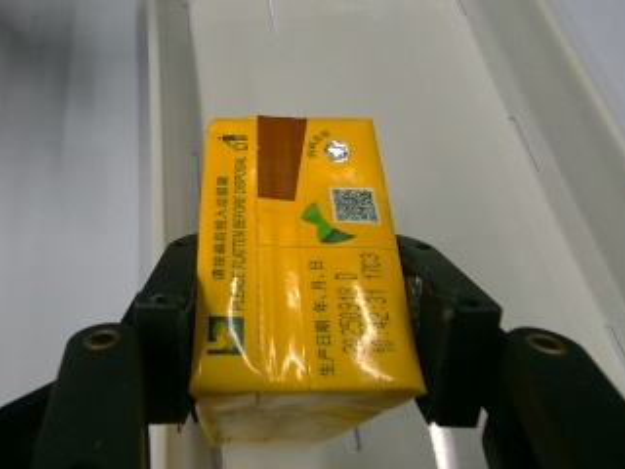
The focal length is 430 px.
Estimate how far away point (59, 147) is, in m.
0.238
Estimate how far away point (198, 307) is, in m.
0.078
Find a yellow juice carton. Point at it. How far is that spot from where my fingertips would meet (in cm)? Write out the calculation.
Where the fingertips would meet: at (288, 259), depth ~ 11.2 cm
Yellow juice carton: at (305, 366), depth ~ 7.3 cm
Forward = object depth - fingertip depth = 7.3 - 11.2 = -3.9 cm
Right of the fingertips ~ 0.0 cm
Down from the fingertips ~ 1.6 cm
Distance = sqrt(forward**2 + right**2 + down**2) = sqrt((-3.9)**2 + 0.0**2 + 1.6**2) = 4.2 cm
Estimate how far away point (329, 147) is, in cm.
9.6
